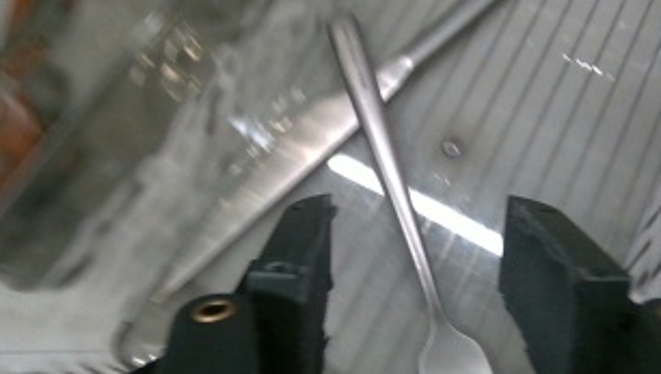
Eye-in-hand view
Give the depth of the surface at [426, 221] relative to the camera. Answer: 17.4 cm
Order the surface at [379, 221] and the surface at [389, 16] by distance to the camera: which is closest? Answer: the surface at [379, 221]
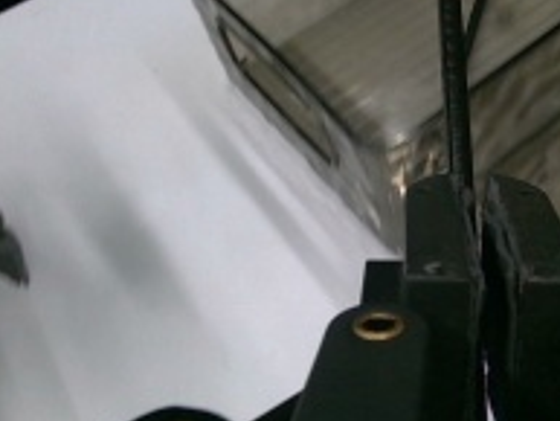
Give the depth of the surface at [143, 352] relative to the camera. Answer: 26.9 cm
Order the surface at [187, 274] and the surface at [549, 256] by distance to the camera: which is closest? Answer: the surface at [549, 256]
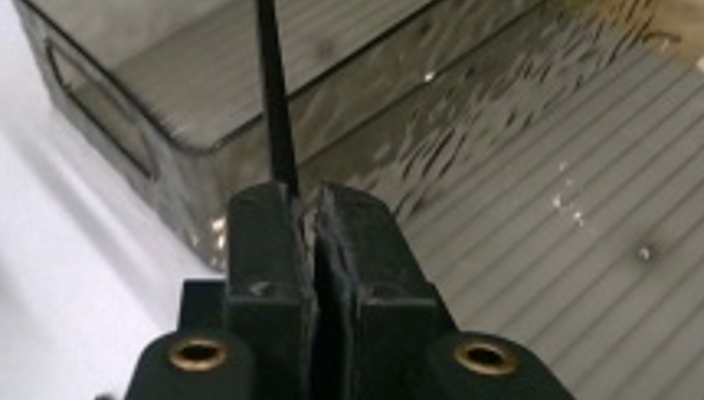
Give the depth of the surface at [505, 270] relative to the camera. Answer: 29.6 cm
Order the surface at [204, 21] and the surface at [430, 257] by distance to the camera: which is closest? Answer: the surface at [430, 257]
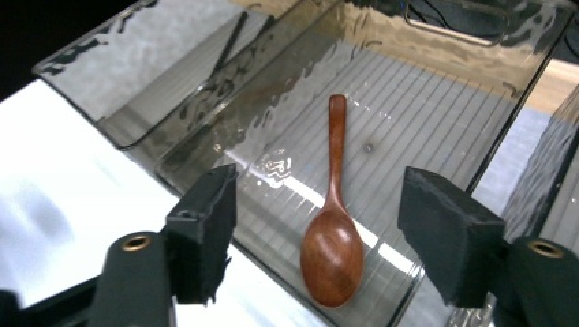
Give the depth of the surface at [209, 240] relative to the camera. Answer: 7.1 cm
Order the surface at [88, 127] and the brown wooden spoon near [332, 245] by distance to the camera: which is closest? Answer: the brown wooden spoon near [332, 245]
